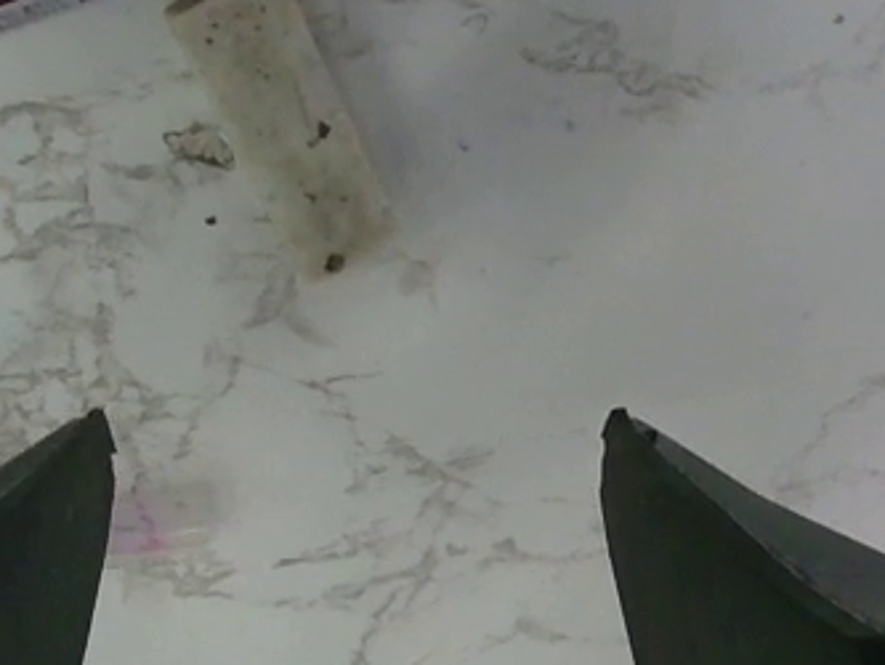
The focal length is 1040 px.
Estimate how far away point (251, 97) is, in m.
0.17
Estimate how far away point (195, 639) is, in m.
0.24
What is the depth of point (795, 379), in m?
0.24
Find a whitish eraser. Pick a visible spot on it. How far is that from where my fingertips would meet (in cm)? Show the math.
Where the fingertips would meet: at (356, 450), depth ≈ 14.9 cm
Whitish eraser: at (243, 30), depth ≈ 16.7 cm
Ahead = object depth − fingertip depth = 16.7 − 14.9 = 1.8 cm
Right of the fingertips ≈ -1.8 cm
Down from the fingertips ≈ -6.5 cm
Distance = √(ahead² + right² + down²) = √(1.8² + (-1.8)² + (-6.5)²) = 7.0 cm
